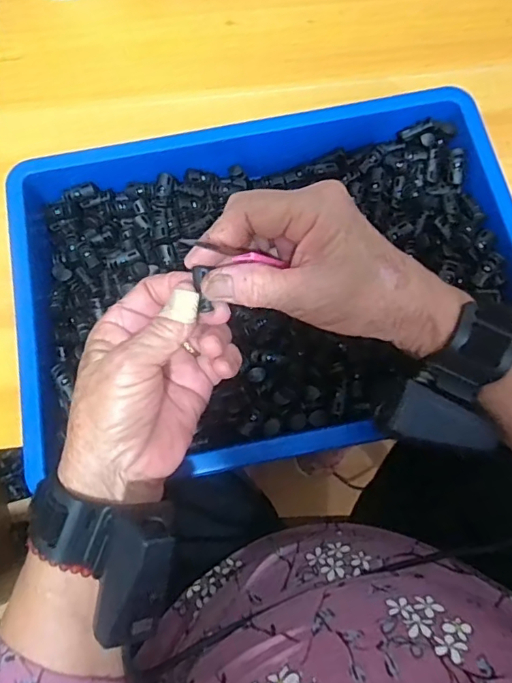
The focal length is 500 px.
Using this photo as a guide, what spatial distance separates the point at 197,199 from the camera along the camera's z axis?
390 millimetres

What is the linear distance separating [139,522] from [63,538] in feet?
0.166

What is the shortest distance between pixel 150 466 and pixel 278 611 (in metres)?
0.156

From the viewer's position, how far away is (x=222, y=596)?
1.379 ft

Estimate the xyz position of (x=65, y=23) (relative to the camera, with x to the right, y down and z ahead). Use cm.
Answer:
(-19.2, -32.0, 45.6)

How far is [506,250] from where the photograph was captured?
0.366 metres

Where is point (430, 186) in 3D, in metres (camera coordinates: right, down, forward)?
(0.140, -0.128, 0.398)

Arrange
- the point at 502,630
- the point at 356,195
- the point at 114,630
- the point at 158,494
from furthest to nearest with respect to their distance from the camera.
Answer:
1. the point at 356,195
2. the point at 502,630
3. the point at 158,494
4. the point at 114,630

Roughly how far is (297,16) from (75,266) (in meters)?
0.341

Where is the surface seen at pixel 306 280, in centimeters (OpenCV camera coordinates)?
(2.6, -3.4, 26.3)

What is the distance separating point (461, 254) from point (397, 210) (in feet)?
0.214

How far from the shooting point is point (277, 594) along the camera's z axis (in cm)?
39.4

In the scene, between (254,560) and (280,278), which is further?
(254,560)

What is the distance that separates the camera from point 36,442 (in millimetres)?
325

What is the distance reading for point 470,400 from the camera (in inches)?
11.64

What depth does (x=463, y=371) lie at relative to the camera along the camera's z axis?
290 mm

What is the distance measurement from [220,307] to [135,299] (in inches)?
2.31

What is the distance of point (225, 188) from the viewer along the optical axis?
0.397 meters

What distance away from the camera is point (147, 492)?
294 mm

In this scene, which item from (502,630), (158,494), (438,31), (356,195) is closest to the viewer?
(158,494)

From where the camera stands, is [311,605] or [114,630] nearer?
[114,630]

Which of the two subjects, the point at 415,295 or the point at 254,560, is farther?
the point at 254,560

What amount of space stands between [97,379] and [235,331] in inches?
4.57
